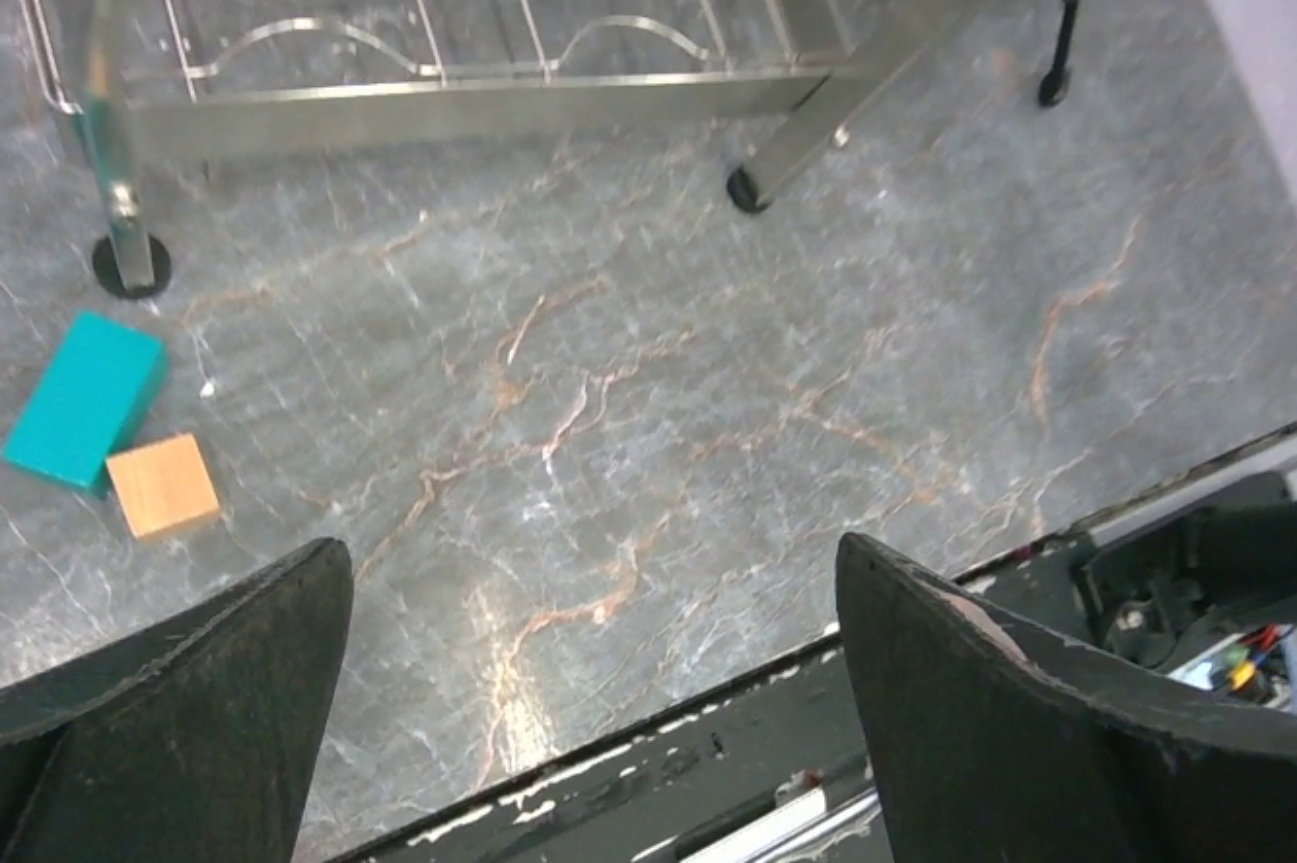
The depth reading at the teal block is 250 mm.
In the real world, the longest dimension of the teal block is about 50 mm.
